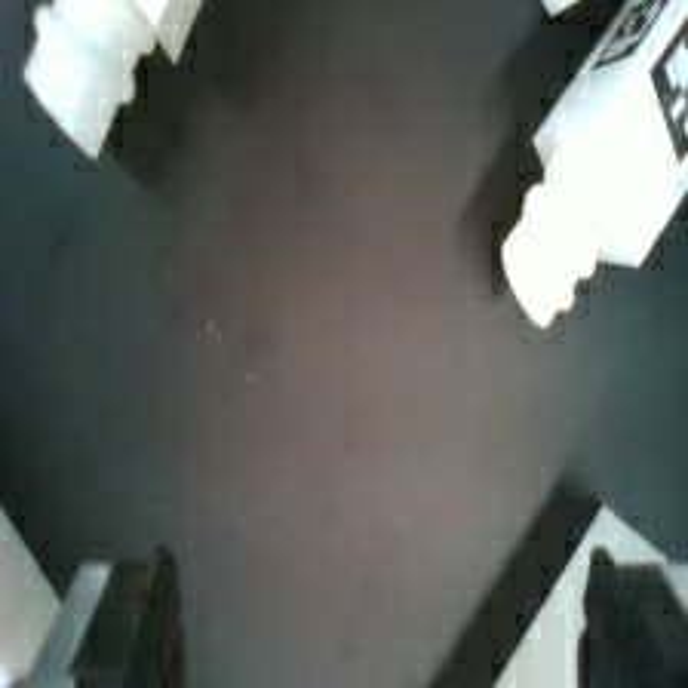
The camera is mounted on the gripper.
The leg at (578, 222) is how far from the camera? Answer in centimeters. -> Around 15.2 centimeters
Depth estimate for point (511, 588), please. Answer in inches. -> Around 7.3 inches
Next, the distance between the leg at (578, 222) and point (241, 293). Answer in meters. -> Around 0.108 meters
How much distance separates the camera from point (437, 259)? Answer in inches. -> Around 6.7 inches
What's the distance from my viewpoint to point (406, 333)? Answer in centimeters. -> Around 16.9 centimeters
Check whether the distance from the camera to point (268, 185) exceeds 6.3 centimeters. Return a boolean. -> True
